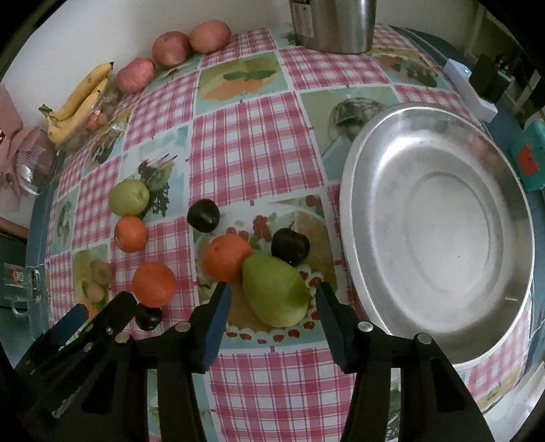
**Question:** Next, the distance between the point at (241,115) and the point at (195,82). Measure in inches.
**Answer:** approximately 4.9 in

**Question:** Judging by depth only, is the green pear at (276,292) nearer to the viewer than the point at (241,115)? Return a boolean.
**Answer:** true

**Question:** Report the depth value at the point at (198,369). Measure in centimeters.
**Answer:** approximately 6.0 cm

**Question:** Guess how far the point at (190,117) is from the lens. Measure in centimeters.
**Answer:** approximately 21.2 cm

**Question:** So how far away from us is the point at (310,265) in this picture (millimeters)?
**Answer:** approximately 154 mm

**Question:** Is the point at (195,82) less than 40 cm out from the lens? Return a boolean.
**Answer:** true

